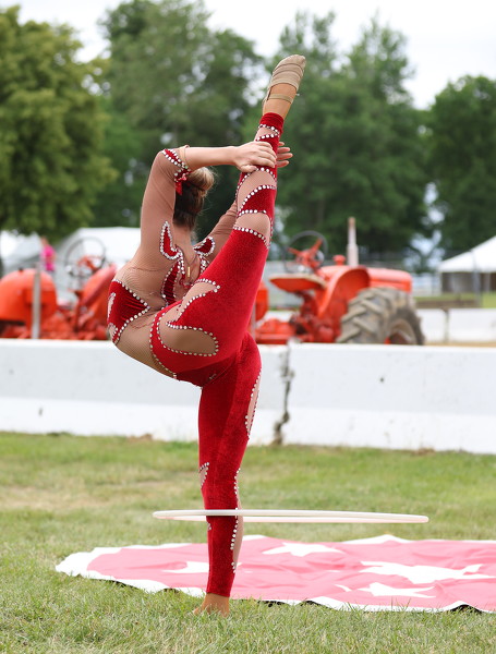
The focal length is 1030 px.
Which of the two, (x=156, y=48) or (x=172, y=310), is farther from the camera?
(x=156, y=48)

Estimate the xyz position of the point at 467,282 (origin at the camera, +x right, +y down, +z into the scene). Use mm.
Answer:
(6926, -1395, 32531)

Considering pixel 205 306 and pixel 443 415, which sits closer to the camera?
pixel 205 306

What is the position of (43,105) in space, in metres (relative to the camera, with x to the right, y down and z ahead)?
(-8.61, -9.32, 43.22)

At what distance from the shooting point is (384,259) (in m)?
32.2

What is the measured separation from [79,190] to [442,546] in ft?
140

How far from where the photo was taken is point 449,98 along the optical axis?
7062 cm

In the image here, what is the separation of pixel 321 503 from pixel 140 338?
3345 mm

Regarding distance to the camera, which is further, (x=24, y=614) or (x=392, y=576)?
(x=392, y=576)

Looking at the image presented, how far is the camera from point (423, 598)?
14.4 ft

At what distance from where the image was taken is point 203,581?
15.6 feet

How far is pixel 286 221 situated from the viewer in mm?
64438

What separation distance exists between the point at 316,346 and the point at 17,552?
3978 millimetres

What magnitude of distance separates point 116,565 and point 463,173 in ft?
220

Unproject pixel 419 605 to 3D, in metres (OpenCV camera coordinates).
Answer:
(0.70, 1.15, 4.24)

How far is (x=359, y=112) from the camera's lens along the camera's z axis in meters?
61.3

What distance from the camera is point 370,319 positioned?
11086mm

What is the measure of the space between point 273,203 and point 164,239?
1.40 ft

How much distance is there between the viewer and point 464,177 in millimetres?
68250

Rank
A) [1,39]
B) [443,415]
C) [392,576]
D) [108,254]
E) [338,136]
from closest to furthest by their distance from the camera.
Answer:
[392,576]
[443,415]
[108,254]
[1,39]
[338,136]

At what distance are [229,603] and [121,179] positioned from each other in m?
61.0

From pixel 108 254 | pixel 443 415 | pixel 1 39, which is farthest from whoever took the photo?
pixel 1 39

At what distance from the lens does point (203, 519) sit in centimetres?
642
